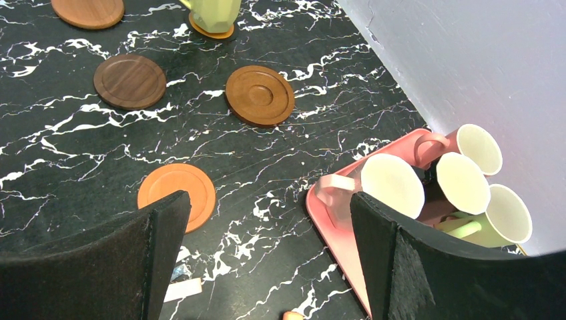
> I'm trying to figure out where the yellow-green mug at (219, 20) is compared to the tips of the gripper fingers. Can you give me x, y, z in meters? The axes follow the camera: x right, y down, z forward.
(-0.091, -0.236, 0.291)
